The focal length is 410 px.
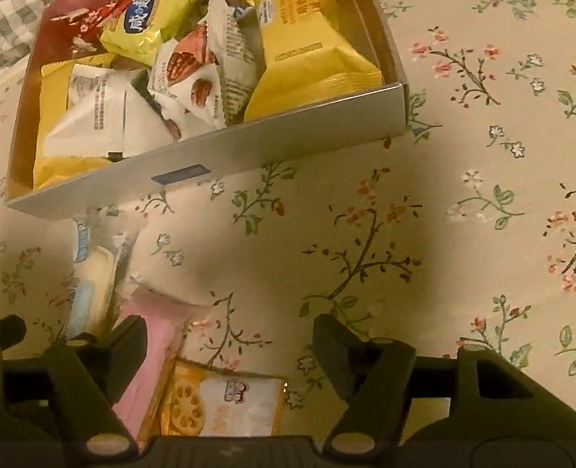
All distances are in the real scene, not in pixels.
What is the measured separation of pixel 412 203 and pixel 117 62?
8.54 inches

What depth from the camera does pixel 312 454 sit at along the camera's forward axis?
5.5cm

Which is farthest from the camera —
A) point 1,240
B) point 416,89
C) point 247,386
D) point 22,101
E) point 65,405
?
point 1,240

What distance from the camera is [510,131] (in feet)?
0.65

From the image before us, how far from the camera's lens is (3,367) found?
0.219 feet

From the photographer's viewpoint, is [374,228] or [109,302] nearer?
[374,228]

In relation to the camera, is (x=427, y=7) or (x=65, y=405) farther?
(x=427, y=7)

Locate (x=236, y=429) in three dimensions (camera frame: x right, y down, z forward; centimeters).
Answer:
(-2.3, 9.7, 18.7)

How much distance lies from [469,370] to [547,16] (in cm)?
25.1

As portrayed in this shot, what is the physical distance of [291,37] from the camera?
18.8cm

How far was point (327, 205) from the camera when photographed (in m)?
0.21

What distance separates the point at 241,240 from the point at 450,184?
114 mm

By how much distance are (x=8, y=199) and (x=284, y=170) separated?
18.0cm

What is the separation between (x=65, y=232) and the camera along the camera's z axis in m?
0.26

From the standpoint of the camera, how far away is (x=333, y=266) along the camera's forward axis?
0.20m

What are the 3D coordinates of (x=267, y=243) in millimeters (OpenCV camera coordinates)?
(-10, 5, 216)

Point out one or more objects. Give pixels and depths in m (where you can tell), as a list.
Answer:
- pink packet (150, 350)
- orange biscuit packet (222, 406): 0.192 m
- box (178, 178): 0.223 m

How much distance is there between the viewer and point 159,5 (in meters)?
0.22
